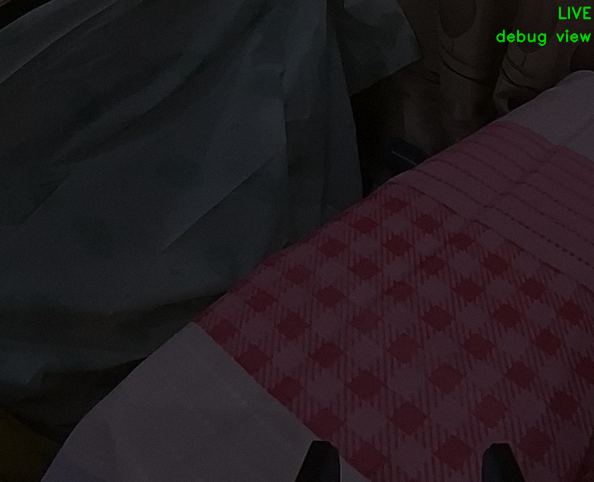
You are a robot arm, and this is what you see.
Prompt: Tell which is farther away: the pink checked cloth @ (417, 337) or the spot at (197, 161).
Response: The spot at (197, 161).

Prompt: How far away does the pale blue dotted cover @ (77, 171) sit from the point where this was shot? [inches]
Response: Around 22.8 inches.

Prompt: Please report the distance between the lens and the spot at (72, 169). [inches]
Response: Around 22.6 inches.

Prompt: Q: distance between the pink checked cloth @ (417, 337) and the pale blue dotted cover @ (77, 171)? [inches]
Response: Around 20.9 inches.

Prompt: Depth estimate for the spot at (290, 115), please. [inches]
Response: Around 26.2 inches.

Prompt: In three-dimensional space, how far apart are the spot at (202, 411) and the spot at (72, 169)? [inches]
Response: Around 19.0 inches.

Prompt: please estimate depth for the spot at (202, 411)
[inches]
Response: Around 8.3 inches.

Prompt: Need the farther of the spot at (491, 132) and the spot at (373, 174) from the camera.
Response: The spot at (373, 174).

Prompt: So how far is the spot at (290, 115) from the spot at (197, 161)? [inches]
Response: Around 5.8 inches.

